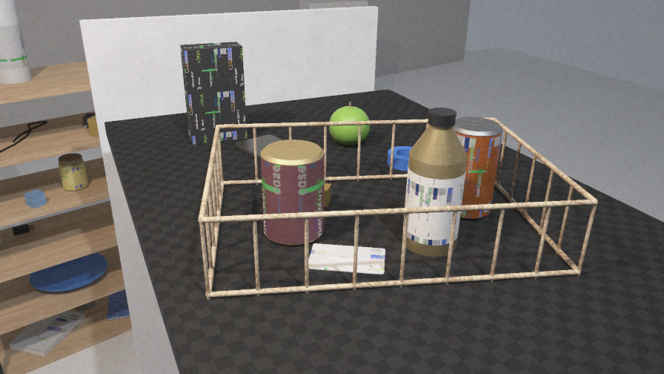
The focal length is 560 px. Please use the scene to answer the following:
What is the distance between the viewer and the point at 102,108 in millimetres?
1136

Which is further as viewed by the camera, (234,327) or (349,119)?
(349,119)

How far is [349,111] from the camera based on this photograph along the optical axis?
936mm

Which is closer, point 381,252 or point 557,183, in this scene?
point 381,252

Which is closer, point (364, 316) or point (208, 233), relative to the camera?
point (364, 316)

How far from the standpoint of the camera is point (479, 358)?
494mm

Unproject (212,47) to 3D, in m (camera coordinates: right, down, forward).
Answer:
(-0.196, -0.228, 0.910)

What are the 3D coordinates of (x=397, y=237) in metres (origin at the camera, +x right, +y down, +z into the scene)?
(0.081, 0.062, 0.684)

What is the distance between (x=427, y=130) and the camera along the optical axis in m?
0.612

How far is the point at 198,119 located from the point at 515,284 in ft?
1.935

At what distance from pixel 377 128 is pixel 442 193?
0.457m

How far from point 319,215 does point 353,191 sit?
0.264 meters

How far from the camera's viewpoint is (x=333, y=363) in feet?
1.594

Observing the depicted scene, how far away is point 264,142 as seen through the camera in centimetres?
95.4

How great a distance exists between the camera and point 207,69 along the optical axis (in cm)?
91.7

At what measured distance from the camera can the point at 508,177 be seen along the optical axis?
854 millimetres

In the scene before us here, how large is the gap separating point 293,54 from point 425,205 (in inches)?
29.43
